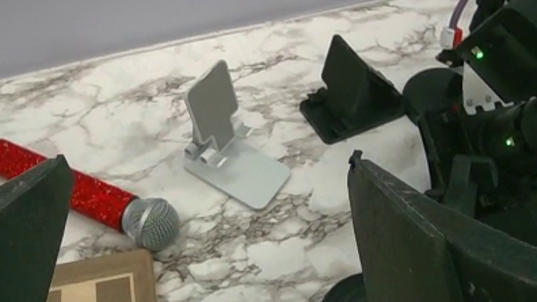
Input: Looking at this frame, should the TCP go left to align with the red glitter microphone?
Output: Yes.
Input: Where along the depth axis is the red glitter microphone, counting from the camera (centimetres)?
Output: 50
